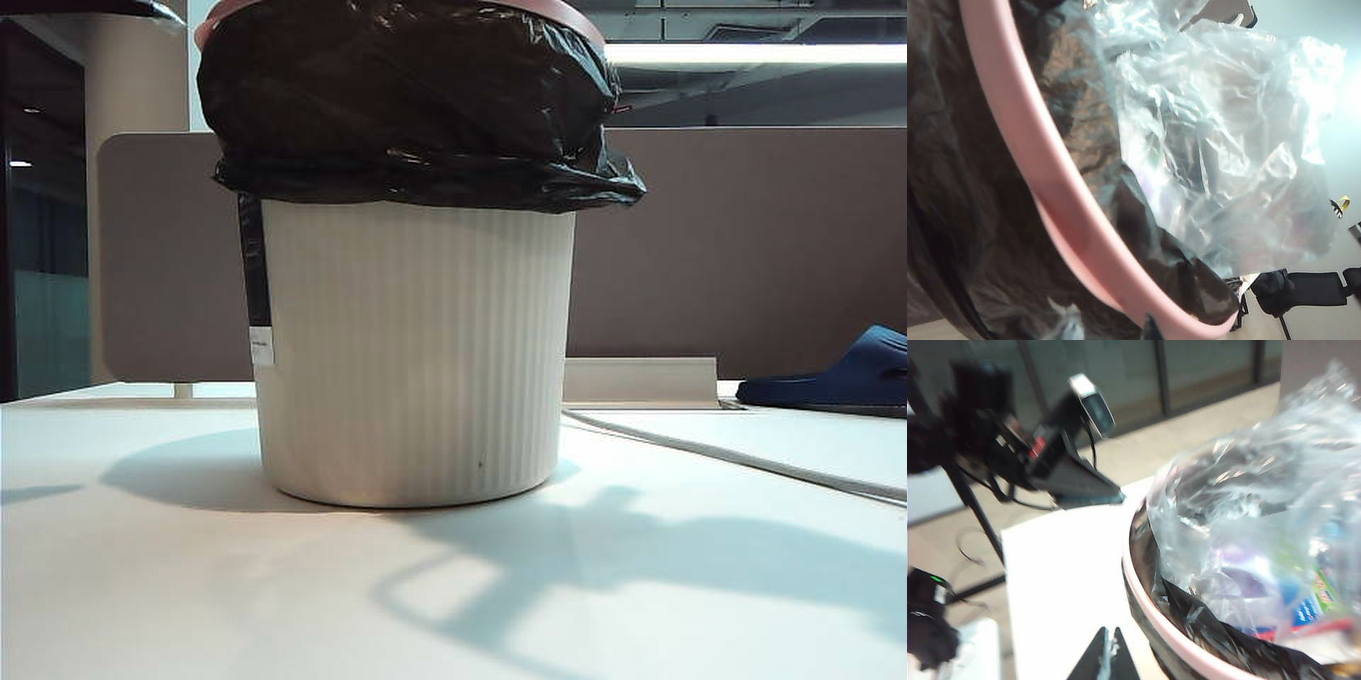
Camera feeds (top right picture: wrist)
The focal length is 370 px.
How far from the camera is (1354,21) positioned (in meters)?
4.392

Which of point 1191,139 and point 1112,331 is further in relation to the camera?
point 1191,139

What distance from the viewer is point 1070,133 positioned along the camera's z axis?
12.1 centimetres

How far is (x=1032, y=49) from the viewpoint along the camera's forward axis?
11.7 centimetres

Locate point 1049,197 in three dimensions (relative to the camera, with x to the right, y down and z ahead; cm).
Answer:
(-2.5, 0.8, 11.2)

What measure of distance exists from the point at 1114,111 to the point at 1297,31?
17.045 ft

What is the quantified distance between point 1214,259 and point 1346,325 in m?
5.188

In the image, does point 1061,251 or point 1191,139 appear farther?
point 1191,139

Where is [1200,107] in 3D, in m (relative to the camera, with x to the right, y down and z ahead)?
(0.033, -0.031, 0.186)

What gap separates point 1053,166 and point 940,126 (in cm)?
4.8

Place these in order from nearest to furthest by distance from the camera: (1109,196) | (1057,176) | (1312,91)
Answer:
(1057,176) → (1109,196) → (1312,91)

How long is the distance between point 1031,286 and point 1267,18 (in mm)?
5391

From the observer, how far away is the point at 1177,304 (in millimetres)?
143

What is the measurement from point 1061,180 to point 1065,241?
0.066ft

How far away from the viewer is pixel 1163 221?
16.8cm

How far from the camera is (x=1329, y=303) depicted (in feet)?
9.896

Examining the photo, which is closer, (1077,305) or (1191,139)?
(1077,305)

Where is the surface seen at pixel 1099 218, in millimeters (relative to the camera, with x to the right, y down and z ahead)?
(-11, 15, 115)

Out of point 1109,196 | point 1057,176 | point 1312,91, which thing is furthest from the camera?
point 1312,91

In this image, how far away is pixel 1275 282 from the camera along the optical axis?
293.2 cm

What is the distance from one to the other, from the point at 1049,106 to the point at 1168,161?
81mm

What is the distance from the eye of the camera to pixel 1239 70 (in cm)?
19.1

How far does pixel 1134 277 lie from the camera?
0.122 metres
